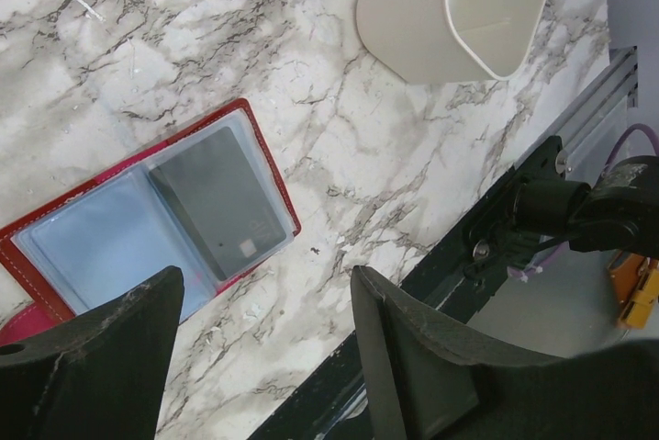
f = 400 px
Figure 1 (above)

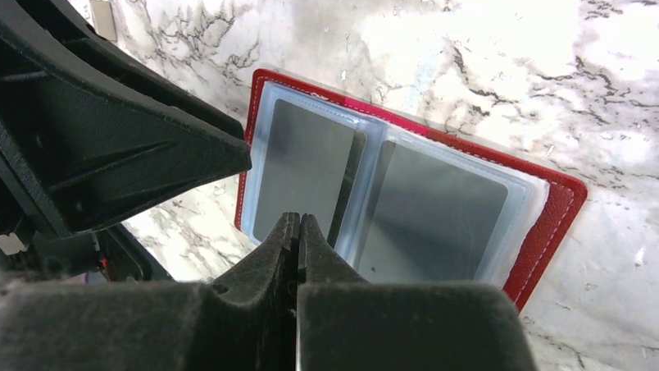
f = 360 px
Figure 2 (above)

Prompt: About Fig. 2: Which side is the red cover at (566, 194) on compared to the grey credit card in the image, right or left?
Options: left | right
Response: right

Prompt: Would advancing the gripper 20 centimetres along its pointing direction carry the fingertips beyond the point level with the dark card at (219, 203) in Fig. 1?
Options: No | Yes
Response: Yes

